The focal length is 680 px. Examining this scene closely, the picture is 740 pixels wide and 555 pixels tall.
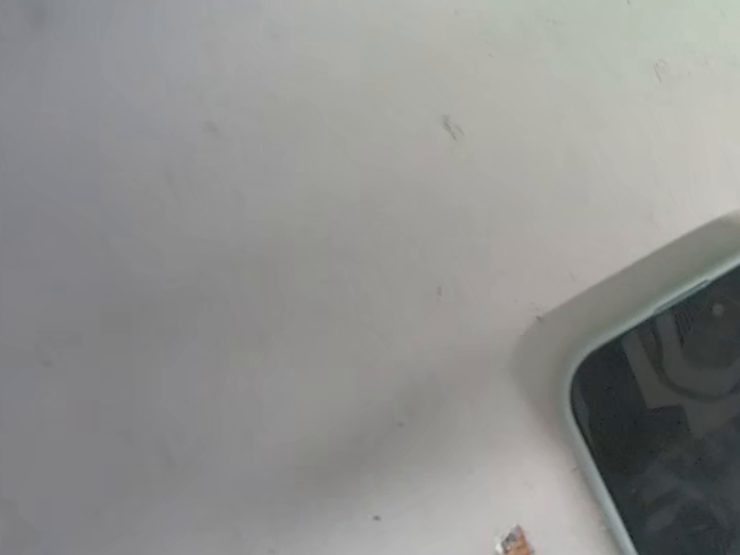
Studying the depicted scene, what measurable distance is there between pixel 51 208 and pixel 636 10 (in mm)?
146

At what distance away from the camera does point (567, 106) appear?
0.168 meters

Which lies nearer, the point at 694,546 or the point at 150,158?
the point at 694,546

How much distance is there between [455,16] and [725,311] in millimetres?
98

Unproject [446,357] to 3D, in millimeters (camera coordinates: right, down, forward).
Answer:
(20, 18, 170)

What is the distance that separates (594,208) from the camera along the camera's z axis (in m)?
0.167

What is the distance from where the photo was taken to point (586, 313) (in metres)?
0.167

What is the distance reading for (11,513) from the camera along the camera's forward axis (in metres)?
0.180

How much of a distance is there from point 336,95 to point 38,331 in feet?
0.258

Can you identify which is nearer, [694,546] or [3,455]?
[694,546]

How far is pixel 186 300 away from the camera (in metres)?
0.177

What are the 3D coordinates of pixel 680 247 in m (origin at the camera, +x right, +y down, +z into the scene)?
(0.080, -0.006, 0.165)

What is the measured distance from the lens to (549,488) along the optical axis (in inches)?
6.57

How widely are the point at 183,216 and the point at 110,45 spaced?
4.1cm

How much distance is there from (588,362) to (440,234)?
4.6 centimetres

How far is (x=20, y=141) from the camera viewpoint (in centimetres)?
18.1

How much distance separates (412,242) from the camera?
0.563 ft

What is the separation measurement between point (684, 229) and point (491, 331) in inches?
2.21

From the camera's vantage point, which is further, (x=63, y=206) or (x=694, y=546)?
(x=63, y=206)

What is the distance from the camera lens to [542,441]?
16.7 centimetres

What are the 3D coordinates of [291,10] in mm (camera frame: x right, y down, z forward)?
(-18, -61, 176)
